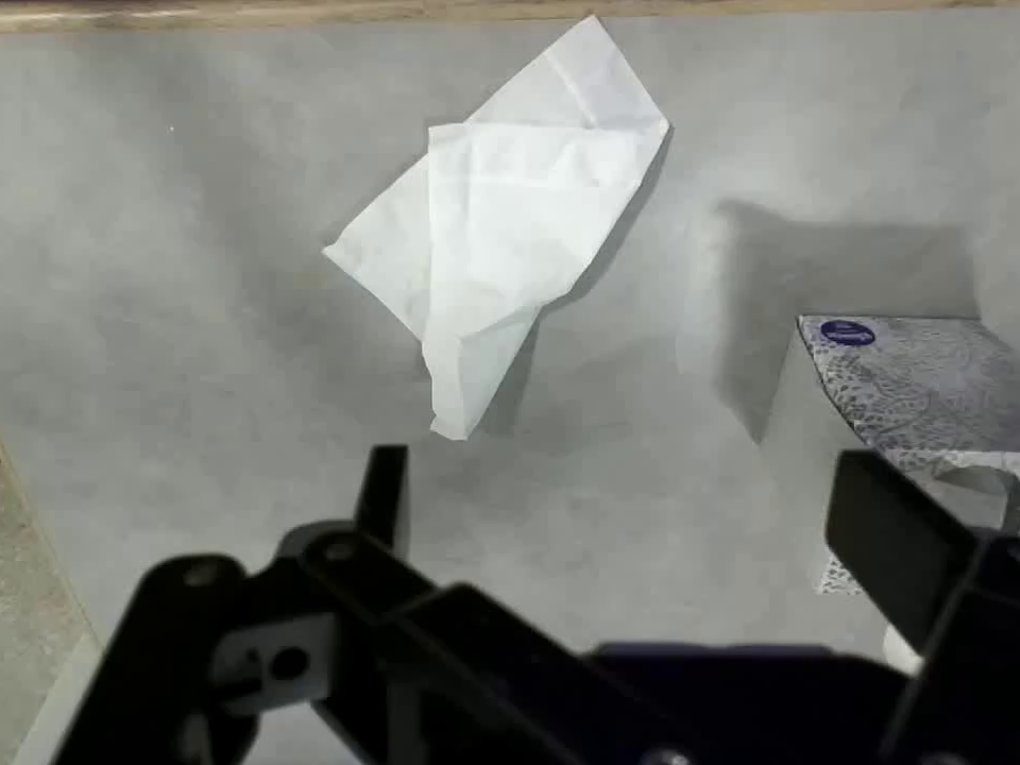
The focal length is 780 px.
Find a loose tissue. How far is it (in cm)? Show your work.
Pixel: (517, 217)
Edges: (409, 328), (632, 71)
Size in pixels = √((632 - 409)² + (328 - 71)²) = 340 px
Actual size ≈ 20.5 cm
Depth = focal length · actual size / size in pixels = 780 · 20.5 / 340 = 47.0 cm
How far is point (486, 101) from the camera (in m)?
0.435
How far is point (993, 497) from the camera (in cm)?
39.4
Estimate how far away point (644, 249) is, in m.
0.480
